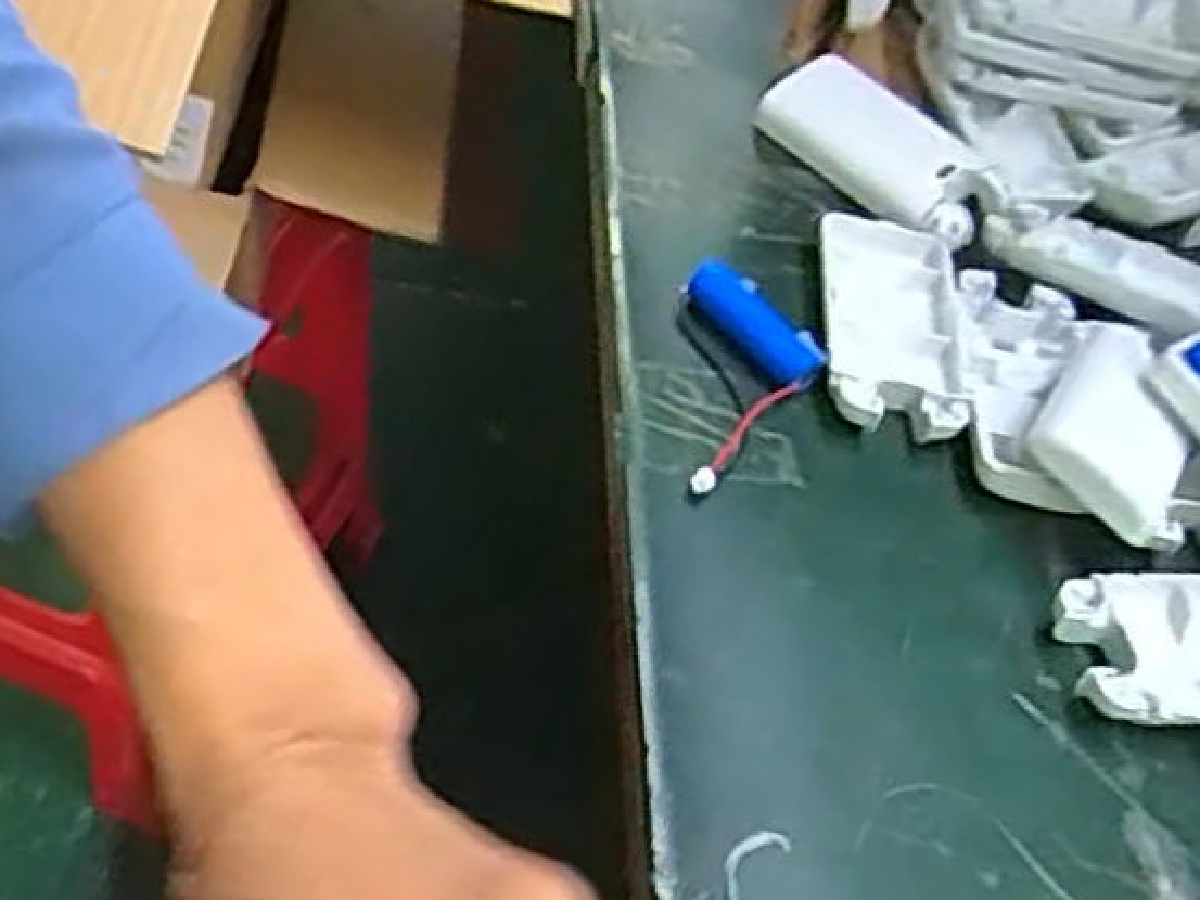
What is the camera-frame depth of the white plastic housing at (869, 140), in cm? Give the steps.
Edges: (765, 91), (973, 233)
Real size parallel to the image plane ≈ 9.0 cm
Size in the image = √((973 − 765)² + (233 − 91)²) = 252 px
Focal length ≈ 1350 px
Distance = focal length × real size / size in the image = 1350 × 9.0 / 252 = 48.2 cm
